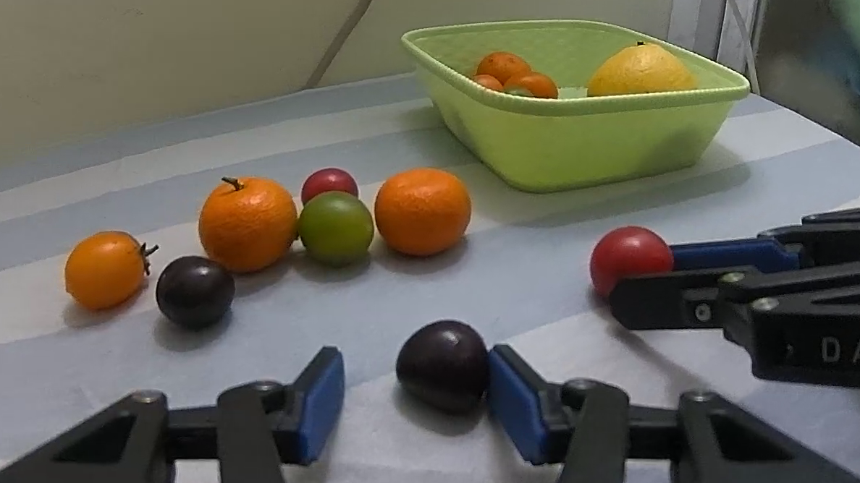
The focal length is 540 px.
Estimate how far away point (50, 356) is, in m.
0.17
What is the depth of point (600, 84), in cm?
27.7
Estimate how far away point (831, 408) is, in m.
0.14
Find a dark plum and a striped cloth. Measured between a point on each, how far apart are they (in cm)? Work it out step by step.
Dark plum: pixel (442, 376), depth ~ 14.7 cm
Striped cloth: pixel (10, 390), depth ~ 15.6 cm
Difference across the image ~ 16.4 cm
Depth difference = 15.6 - 14.7 = 0.9 cm
Straight-line distance = sqrt(difference across the image**2 + depth difference**2) = sqrt(16.4**2 + 0.9**2) = 16.4 cm
